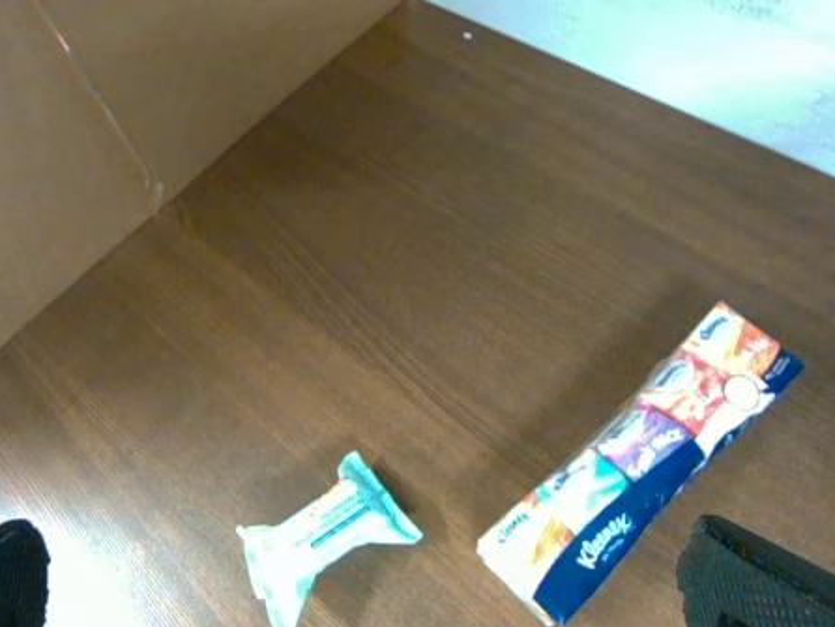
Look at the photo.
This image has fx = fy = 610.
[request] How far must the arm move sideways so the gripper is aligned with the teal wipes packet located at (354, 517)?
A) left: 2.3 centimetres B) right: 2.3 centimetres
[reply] A
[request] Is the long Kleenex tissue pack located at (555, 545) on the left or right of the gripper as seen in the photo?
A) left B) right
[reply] B
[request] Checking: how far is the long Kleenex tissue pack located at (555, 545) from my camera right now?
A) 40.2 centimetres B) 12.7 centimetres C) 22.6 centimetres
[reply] A
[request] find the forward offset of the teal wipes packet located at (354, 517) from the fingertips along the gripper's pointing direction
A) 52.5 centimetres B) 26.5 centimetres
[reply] B
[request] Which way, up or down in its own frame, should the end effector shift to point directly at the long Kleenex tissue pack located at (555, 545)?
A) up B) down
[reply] B
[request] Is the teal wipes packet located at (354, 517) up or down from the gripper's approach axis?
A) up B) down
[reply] B
